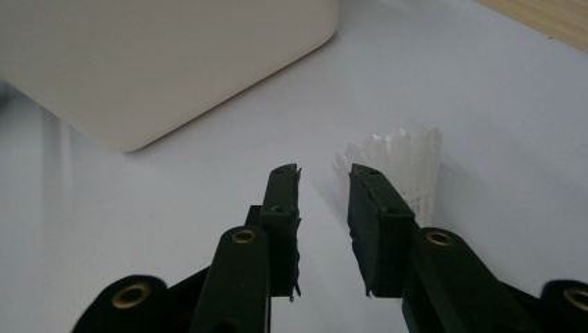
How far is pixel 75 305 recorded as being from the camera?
20.6 centimetres

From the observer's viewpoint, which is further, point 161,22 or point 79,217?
point 79,217

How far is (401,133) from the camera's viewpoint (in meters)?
0.213

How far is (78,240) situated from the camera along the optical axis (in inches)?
9.17

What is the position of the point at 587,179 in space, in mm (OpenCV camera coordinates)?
(170, 8, 174)

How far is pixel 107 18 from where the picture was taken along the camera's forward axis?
0.174m

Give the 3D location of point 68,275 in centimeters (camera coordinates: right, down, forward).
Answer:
(-16.5, 8.0, 21.9)

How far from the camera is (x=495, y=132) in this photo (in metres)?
0.201

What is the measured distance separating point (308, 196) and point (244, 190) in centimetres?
4.8

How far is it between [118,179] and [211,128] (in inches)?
3.55

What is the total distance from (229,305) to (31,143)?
1.220 feet

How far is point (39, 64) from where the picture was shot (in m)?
0.177

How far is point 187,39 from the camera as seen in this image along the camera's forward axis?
0.673ft

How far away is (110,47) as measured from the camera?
18.6 centimetres

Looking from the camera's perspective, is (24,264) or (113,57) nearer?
(113,57)

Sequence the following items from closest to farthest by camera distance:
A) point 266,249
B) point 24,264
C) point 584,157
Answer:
point 266,249, point 584,157, point 24,264

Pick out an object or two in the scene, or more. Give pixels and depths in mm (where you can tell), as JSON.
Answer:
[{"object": "white desk", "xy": [172, 208], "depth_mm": 228}, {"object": "white shuttlecock", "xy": [408, 156]}, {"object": "white bin", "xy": [140, 63], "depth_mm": 202}]

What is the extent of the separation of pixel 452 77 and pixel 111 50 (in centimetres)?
24.2
